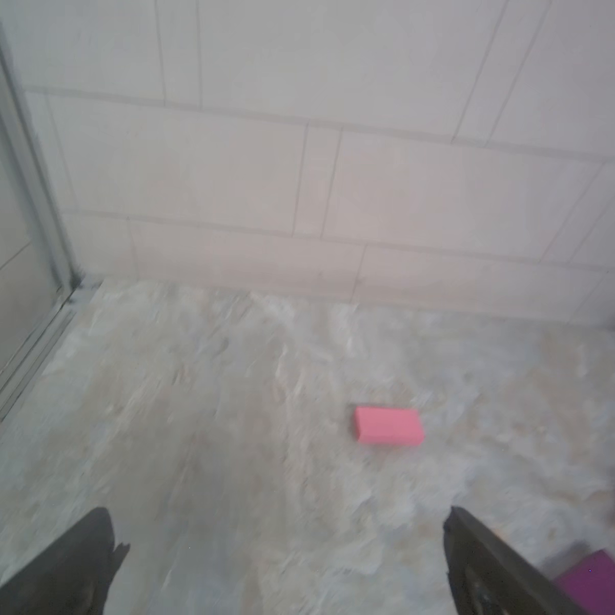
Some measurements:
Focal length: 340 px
1. fingers to the purple brick how far
Use centimetres. Answer in JSON.
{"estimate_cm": 29.0}
